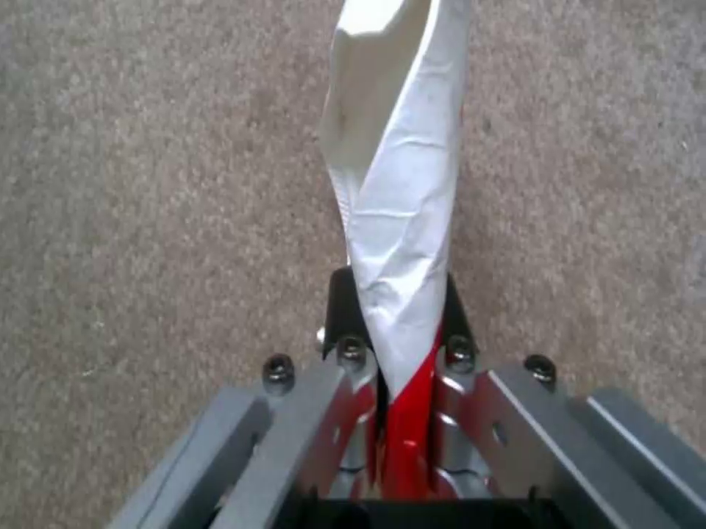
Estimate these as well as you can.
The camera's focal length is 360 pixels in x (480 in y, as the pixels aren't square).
In this image, the depth of the spot at (415, 389) is roughly 10 cm.
The spot at (418, 363) appears at a camera distance of 10 cm.
